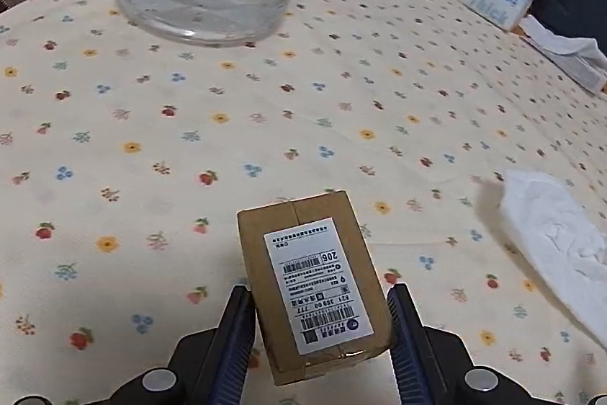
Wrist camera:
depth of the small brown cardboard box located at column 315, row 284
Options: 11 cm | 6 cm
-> 11 cm
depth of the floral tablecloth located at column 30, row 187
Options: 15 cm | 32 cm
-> 15 cm
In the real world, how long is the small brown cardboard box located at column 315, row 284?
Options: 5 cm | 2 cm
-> 5 cm
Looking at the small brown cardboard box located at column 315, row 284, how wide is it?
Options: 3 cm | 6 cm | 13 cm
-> 3 cm
